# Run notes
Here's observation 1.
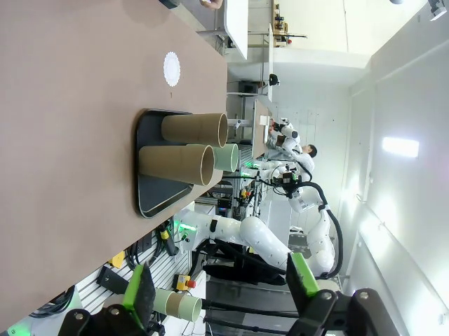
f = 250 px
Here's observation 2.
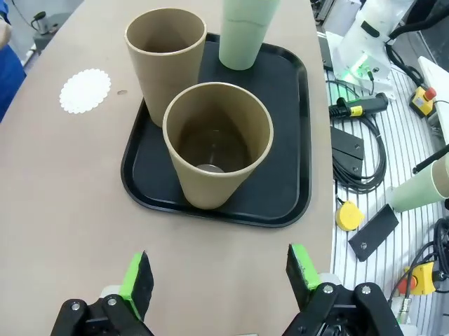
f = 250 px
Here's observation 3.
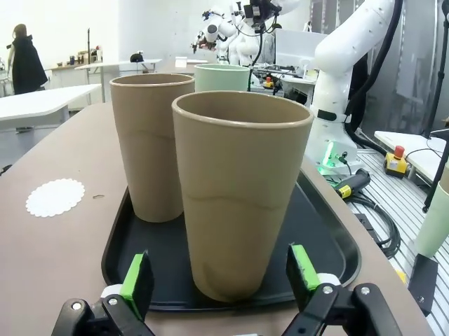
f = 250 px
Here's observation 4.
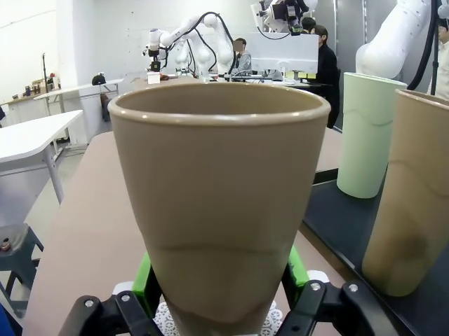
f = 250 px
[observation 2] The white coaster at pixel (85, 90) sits 0.37 metres from the camera.
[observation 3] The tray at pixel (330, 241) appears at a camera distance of 0.27 metres.
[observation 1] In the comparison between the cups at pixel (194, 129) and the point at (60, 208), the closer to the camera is the point at (60, 208).
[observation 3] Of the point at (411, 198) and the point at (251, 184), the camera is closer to the point at (251, 184).
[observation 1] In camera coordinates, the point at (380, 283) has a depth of 2.83 metres.
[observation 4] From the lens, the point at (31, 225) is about 1.61 metres away.
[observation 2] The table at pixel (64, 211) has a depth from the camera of 0.30 metres.
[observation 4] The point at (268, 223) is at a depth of 0.07 metres.
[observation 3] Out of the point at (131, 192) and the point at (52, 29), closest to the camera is the point at (131, 192).
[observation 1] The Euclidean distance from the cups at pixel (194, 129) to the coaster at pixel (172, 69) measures 0.21 metres.
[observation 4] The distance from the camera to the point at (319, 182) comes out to 0.35 metres.
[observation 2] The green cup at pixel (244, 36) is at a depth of 0.34 metres.
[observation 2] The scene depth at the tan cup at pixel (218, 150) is 0.31 metres.
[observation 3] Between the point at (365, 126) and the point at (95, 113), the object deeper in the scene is the point at (365, 126).
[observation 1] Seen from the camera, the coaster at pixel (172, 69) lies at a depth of 0.65 metres.
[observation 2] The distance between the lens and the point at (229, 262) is 0.31 metres.
